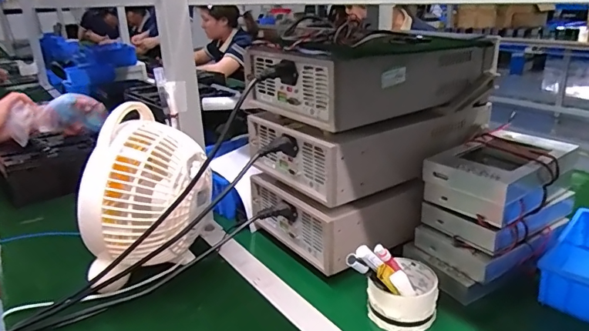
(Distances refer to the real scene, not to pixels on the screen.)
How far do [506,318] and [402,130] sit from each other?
0.979 feet

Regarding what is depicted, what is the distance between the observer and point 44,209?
0.911 metres

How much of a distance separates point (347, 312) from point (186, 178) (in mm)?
290

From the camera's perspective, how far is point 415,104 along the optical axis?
64.5 cm

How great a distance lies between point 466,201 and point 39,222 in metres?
0.764

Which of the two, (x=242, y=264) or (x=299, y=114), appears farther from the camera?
(x=242, y=264)

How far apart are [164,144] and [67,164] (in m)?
0.470

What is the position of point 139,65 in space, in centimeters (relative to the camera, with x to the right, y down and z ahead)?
(-77.5, -49.8, 224.0)

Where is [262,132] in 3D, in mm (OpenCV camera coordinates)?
(-52, -53, 732)

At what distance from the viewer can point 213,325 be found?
579mm

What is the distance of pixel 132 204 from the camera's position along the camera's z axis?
0.590 metres

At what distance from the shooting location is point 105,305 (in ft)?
2.007

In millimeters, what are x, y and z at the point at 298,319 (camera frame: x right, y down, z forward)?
(6, 202, 591)

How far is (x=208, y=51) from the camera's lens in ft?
8.228

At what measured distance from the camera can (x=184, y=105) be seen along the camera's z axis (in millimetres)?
741

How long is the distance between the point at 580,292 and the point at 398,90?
1.115ft

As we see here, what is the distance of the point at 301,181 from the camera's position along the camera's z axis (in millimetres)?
660

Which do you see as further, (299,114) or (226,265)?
(226,265)

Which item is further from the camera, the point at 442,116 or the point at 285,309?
the point at 442,116

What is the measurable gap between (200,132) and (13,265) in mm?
374

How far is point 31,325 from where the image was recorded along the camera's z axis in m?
0.566
